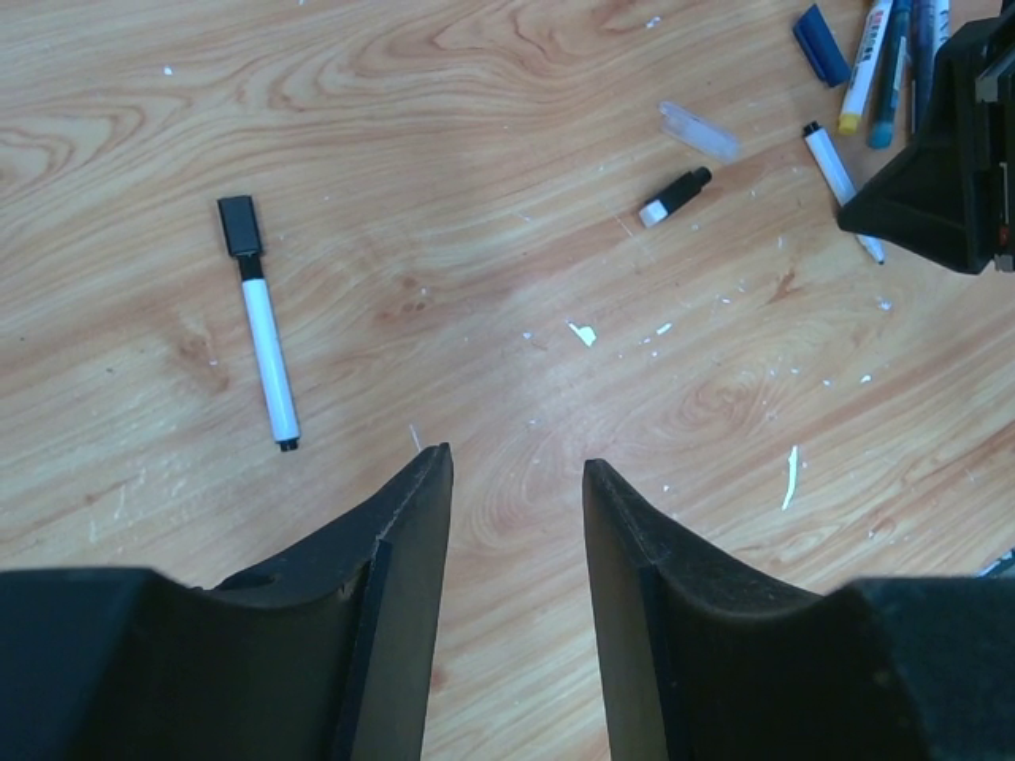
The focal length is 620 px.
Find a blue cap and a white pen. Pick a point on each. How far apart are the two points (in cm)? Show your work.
Blue cap: at (812, 32), depth ≈ 31.8 cm
White pen: at (238, 214), depth ≈ 24.4 cm
Gap in the image plane ≈ 28.8 cm
Depth gap = 31.8 - 24.4 = 7.4 cm
Total distance = √(gap in the image plane² + depth gap²) = √(28.8² + 7.4²) = 29.7 cm
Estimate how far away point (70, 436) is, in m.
0.240
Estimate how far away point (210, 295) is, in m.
0.253
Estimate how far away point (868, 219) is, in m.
0.311
